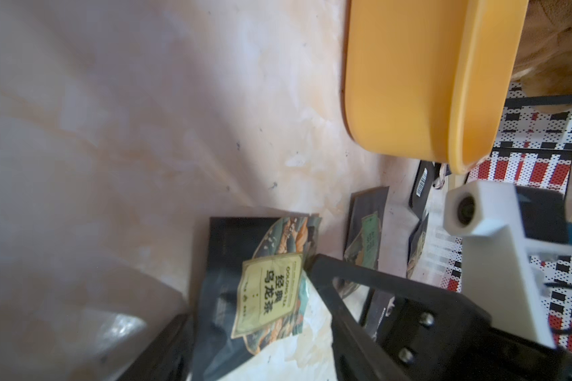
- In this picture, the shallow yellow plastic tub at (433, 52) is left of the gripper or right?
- right
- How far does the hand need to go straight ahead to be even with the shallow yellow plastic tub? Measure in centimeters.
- about 5 centimeters
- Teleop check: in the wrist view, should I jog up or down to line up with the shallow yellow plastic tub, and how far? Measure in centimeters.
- up by 10 centimeters
